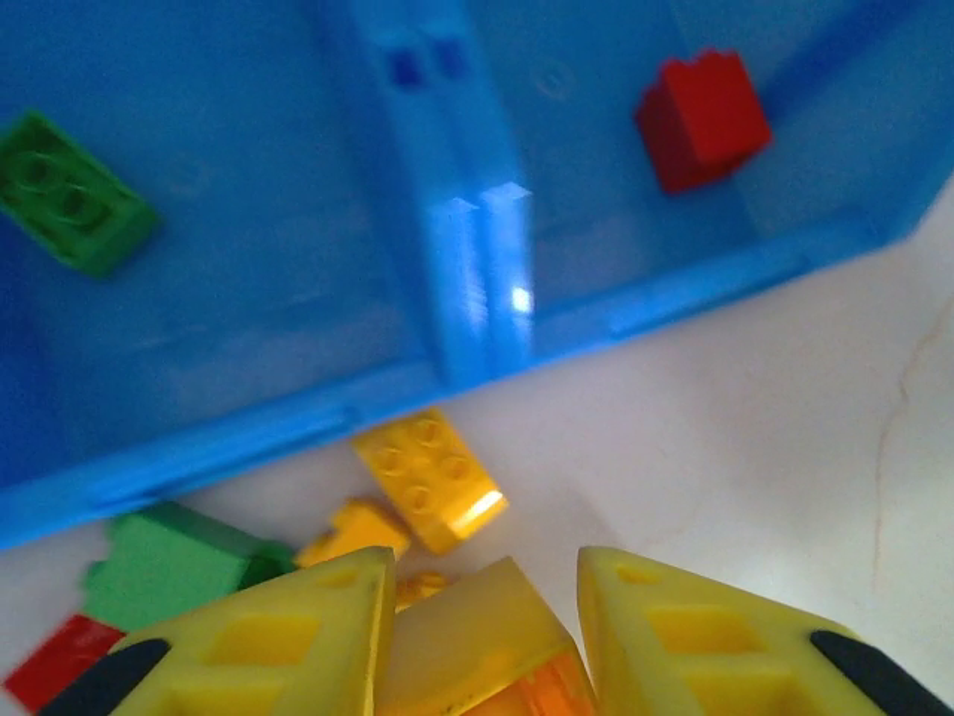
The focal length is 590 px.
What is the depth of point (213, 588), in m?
0.177
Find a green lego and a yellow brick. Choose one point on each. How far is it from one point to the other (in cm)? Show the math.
Green lego: at (67, 193), depth ≈ 19.2 cm
Yellow brick: at (430, 478), depth ≈ 20.0 cm
Difference in the image plane ≈ 15.3 cm
Depth difference = 20.0 - 19.2 = 0.8 cm
Total distance = √(difference in the image plane² + depth difference²) = √(15.3² + 0.8²) = 15.3 cm
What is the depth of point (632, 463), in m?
0.231
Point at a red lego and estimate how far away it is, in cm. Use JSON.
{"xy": [701, 118], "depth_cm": 21.6}
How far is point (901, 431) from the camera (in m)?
0.247
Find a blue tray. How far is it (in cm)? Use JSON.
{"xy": [477, 285], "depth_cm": 13.8}
